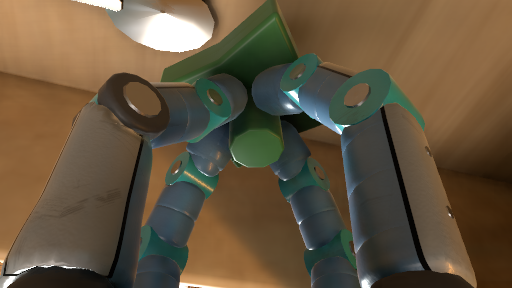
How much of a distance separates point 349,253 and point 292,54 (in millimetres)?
66

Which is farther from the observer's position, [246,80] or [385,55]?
[385,55]

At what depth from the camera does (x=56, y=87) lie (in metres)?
0.21

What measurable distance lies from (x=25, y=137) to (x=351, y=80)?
0.557 ft

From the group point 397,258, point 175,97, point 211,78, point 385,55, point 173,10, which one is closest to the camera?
point 397,258

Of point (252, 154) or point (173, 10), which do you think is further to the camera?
point (173, 10)

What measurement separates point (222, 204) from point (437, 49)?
148 mm

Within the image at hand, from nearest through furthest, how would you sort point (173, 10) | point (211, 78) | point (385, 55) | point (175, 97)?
point (175, 97), point (211, 78), point (173, 10), point (385, 55)

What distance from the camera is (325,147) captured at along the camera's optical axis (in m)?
0.24

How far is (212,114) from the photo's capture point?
3.75 inches

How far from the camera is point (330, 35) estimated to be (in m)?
0.20

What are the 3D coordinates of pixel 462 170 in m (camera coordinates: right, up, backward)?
(0.156, -0.020, -0.269)

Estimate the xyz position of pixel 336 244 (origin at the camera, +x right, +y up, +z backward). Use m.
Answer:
(0.025, -0.031, -0.110)

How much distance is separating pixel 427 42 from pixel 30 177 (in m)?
0.21

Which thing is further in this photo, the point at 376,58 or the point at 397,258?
the point at 376,58

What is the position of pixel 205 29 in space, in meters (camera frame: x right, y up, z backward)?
(-0.026, 0.060, -0.187)

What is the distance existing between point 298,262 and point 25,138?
0.15 meters

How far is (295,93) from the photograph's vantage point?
96 millimetres

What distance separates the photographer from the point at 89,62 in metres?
0.20

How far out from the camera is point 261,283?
158 millimetres

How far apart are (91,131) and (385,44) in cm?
17.9

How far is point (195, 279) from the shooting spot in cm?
15.2

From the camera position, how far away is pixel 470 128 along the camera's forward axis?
9.51 inches
